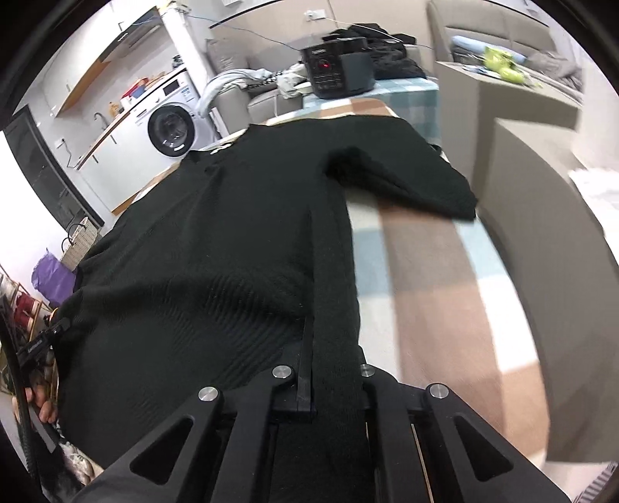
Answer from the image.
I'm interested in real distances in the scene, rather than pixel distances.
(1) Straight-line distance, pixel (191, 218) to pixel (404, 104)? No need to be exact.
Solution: 107 cm.
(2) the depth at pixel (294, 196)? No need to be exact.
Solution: 26 cm.
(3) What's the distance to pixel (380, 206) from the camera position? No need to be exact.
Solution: 24 cm.
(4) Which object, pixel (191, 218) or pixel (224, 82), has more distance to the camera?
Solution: Pixel (224, 82).
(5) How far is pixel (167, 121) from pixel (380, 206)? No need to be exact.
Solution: 258 cm.
